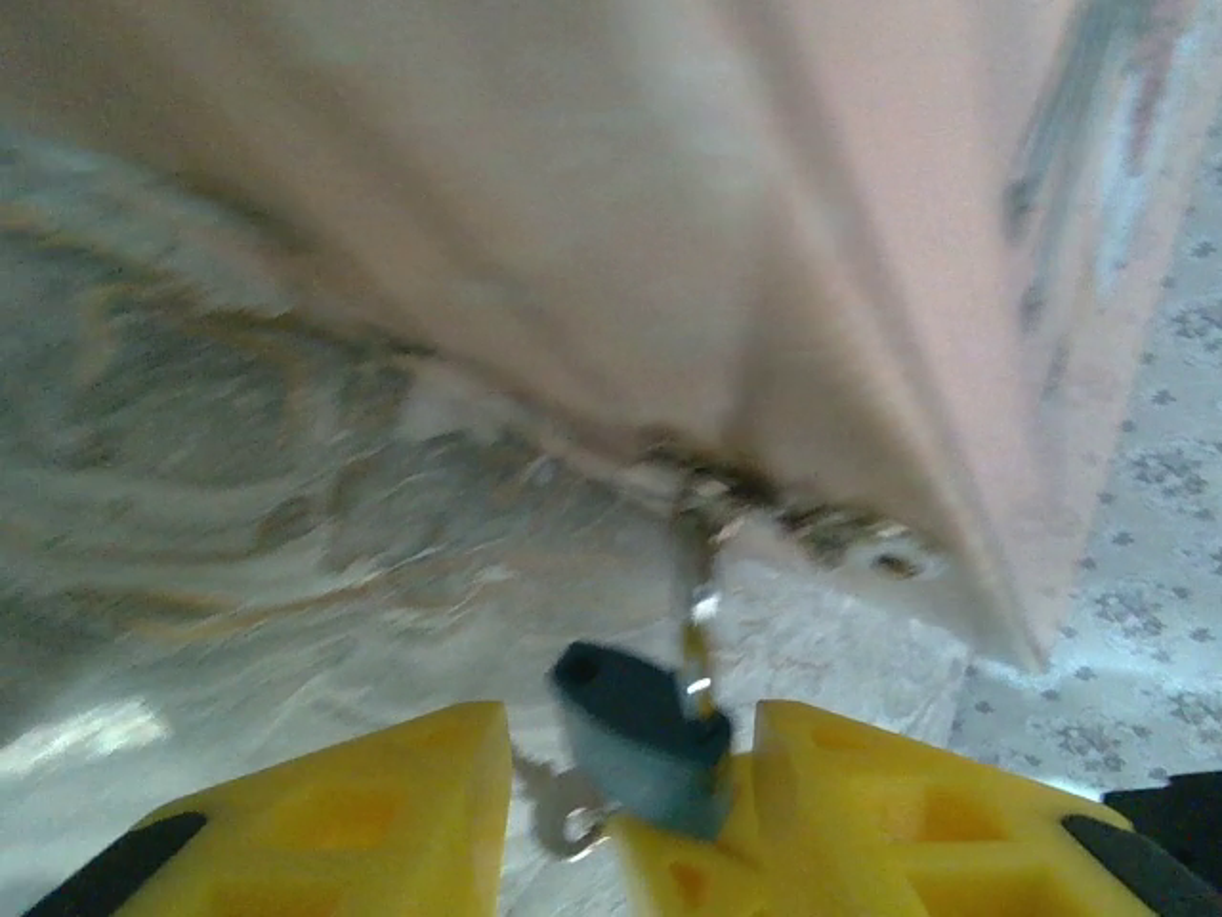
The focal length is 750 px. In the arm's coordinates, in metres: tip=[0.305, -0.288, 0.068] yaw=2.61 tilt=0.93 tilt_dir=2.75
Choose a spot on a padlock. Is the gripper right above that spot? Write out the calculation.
Padlock: at (640, 736)
Where the gripper would land: (630, 741)
Gap right in the picture ≈ -0.001 m
Gap up in the picture ≈ 0.002 m
Picture right, in the arm's axes = (cos(yaw), sin(yaw)) = (cos(2.61), sin(2.61)) = (-0.862, 0.507)
Picture up, in the arm's axes = (-sin(yaw), cos(yaw)) = (-0.507, -0.862)
Move = gap right · picture right + gap up · picture up = -0.001 · (-0.862, 0.507) + 0.002 · (-0.507, -0.862) = (0.000, -0.002) m
Target = tip + move = (0.305, -0.288) + (0.000, -0.002) = (0.305, -0.290) m
Length of the move = √(0.000² + (-0.002)²) = 0.002 m
Lined up (within 0.02 m)? 0.002 < 0.02, so yes
